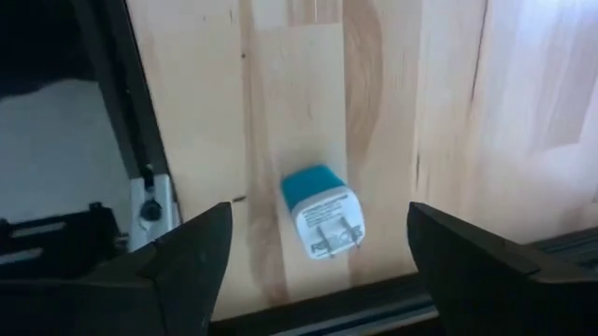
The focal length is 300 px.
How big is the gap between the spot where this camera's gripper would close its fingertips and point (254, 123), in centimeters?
7.1

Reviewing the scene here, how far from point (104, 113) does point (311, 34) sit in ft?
0.34

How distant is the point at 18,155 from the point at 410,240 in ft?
0.56

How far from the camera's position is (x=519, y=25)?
0.559ft

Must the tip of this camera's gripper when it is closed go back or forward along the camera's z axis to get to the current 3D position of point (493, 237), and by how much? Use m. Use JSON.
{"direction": "back", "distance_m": 0.032}

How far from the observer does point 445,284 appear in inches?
3.33

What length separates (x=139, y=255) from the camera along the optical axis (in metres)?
0.07

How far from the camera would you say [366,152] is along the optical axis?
0.587 ft

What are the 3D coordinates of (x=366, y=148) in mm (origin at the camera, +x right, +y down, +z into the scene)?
(41, -11, 178)

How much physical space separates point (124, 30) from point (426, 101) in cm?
15.6

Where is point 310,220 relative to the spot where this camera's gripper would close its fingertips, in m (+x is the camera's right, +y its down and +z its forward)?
(-0.004, 0.007, 0.035)

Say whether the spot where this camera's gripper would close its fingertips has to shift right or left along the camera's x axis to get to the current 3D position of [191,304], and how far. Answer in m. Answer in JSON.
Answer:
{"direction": "left", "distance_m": 0.036}

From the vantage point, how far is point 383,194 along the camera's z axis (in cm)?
19.2

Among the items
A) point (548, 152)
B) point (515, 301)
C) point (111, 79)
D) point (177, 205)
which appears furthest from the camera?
point (548, 152)

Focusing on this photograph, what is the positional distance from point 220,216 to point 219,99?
2.97 inches

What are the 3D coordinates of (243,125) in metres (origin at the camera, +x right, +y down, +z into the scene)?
(-0.027, -0.022, 0.157)

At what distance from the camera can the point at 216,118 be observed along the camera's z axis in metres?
0.15

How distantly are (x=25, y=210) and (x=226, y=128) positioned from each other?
10.5cm

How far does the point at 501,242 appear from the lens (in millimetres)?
74

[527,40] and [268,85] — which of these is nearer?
[268,85]

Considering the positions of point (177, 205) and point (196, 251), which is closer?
point (196, 251)

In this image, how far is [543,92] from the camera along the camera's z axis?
0.19 meters

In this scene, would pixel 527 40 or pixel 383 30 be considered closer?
pixel 383 30

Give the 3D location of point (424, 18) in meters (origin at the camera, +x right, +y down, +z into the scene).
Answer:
(0.066, -0.078, 0.157)

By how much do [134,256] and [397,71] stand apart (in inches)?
5.94

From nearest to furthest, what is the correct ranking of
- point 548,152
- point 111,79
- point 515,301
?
1. point 515,301
2. point 111,79
3. point 548,152

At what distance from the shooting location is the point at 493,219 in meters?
0.22
